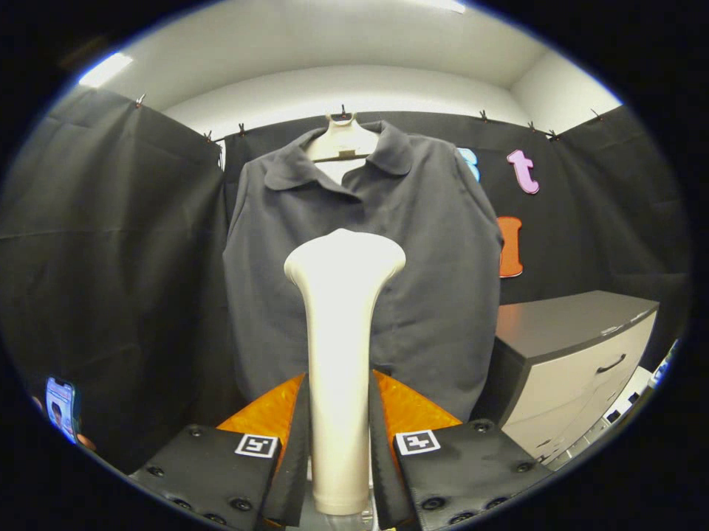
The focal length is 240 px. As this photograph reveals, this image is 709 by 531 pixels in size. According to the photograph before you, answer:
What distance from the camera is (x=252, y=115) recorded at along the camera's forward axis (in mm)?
1427

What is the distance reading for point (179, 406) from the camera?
1.830 ft

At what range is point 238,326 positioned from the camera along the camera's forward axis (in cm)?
33.9

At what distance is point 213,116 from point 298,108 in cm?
89.0

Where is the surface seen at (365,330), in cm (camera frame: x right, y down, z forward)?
(0.7, 4.3, 13.7)

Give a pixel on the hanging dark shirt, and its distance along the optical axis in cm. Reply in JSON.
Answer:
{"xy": [429, 280], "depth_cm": 34.7}

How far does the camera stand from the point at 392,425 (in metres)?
0.079

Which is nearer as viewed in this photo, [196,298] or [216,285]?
[196,298]

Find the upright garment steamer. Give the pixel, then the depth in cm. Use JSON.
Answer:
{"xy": [342, 354], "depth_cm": 12.1}

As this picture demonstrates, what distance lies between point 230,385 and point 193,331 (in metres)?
0.353

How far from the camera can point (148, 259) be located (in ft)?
1.914

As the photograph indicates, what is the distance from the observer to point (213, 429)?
0.190 feet

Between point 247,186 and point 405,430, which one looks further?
point 247,186

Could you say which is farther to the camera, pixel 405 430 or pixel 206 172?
pixel 206 172

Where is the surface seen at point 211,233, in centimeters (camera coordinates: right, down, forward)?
(-67.8, -18.4, 100.5)

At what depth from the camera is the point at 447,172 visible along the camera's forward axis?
0.377 meters

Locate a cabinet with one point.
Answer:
[569,369]

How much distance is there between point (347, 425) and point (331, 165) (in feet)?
1.369

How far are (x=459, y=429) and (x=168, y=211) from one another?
3.446ft

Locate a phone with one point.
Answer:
[60,407]

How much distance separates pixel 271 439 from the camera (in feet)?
0.198
